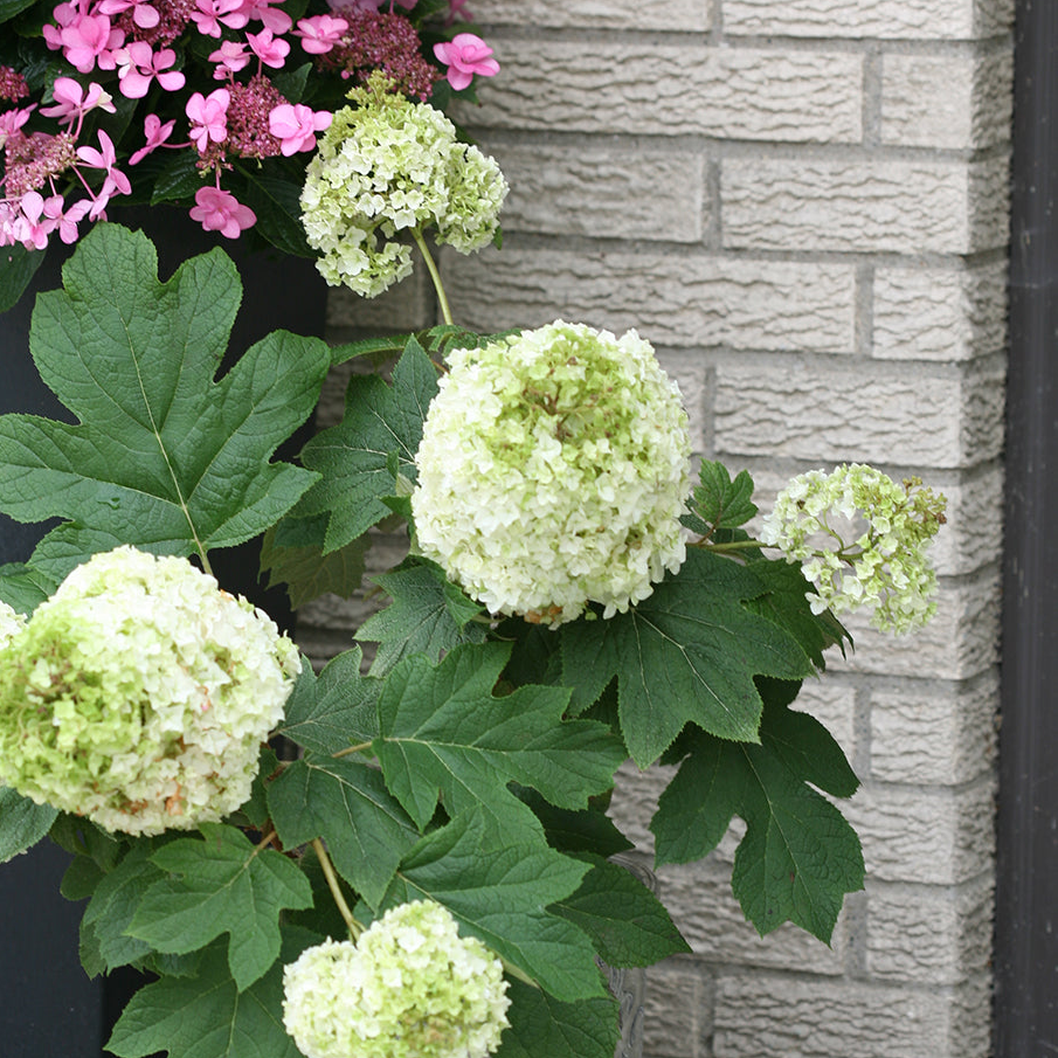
From this vantage point, how far off is the white hydrangea bloom near column 137, row 697?
Answer:
about 1.34 m
I'd like the distance from the camera to the oakleaf hydrangea leaf near column 152, row 407.
Answer:
about 1.61 m
Depth reading at the flower stem near column 336, row 890?
Answer:
about 1.46 m
The hydrangea plant near column 414, row 738 — depth?
Answer:
about 1.50 m
